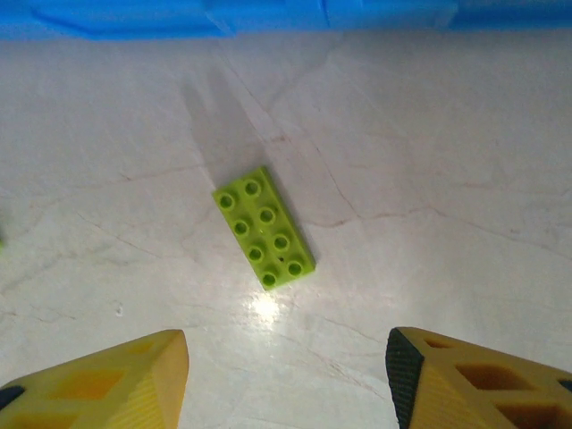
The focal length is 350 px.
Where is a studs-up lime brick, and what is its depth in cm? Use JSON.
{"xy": [264, 228], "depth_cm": 18.8}
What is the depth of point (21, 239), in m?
0.235
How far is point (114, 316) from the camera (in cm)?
23.7
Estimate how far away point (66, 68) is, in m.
0.197
